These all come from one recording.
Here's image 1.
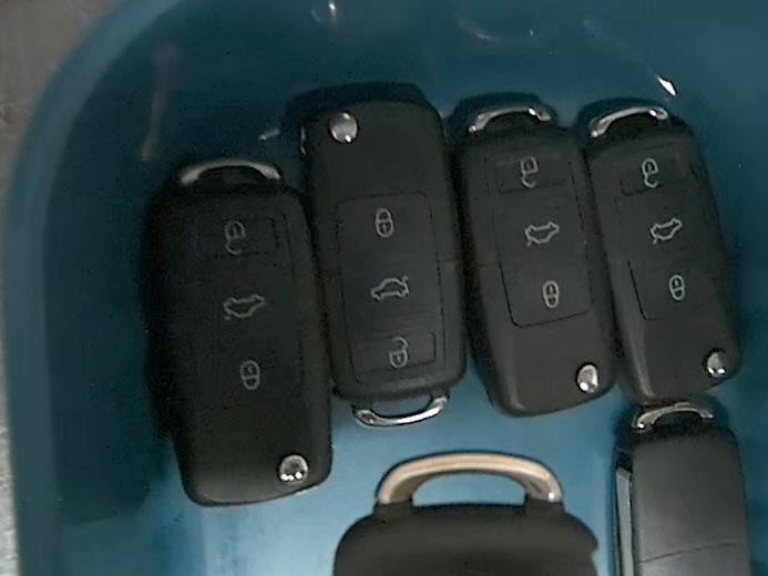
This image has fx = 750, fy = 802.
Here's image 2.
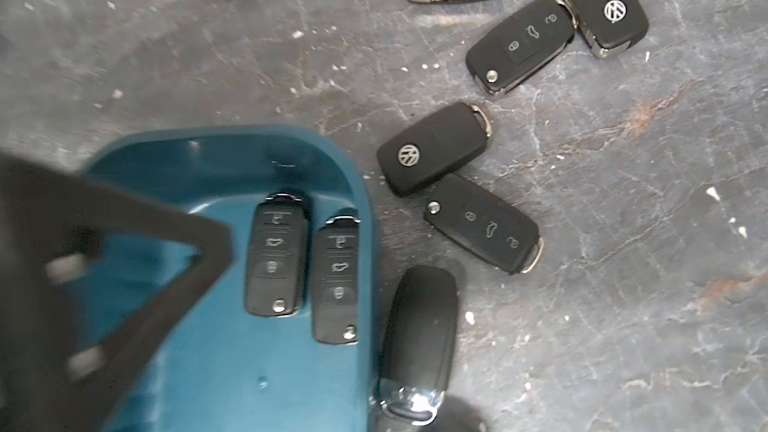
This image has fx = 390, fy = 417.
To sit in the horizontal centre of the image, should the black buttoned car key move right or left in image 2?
left
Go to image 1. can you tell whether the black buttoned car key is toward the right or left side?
right
